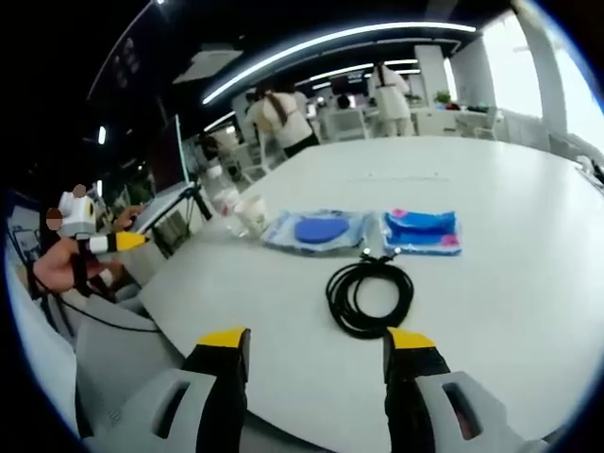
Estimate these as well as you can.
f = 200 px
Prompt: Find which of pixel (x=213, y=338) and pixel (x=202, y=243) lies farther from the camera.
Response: Pixel (x=202, y=243)

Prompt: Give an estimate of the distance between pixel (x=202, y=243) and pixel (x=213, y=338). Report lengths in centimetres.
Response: 49.5 centimeters

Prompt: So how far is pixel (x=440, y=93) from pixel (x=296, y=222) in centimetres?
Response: 370.8 centimeters

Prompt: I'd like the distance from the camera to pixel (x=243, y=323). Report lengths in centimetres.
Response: 25.7 centimeters

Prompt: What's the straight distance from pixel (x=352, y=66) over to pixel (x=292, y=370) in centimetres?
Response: 532.4 centimeters

